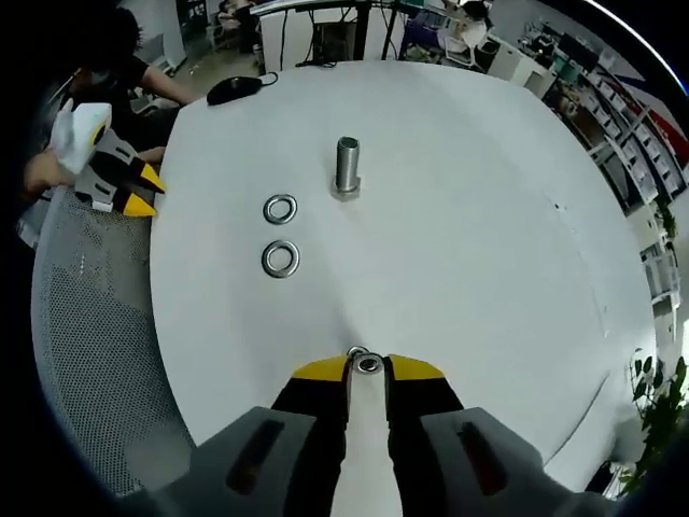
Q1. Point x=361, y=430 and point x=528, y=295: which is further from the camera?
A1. Point x=528, y=295

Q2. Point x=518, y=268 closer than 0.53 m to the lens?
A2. Yes

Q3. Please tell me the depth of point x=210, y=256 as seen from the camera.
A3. About 0.193 m

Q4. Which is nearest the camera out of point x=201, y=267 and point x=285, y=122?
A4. Point x=201, y=267

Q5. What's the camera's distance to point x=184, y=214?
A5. About 0.207 m

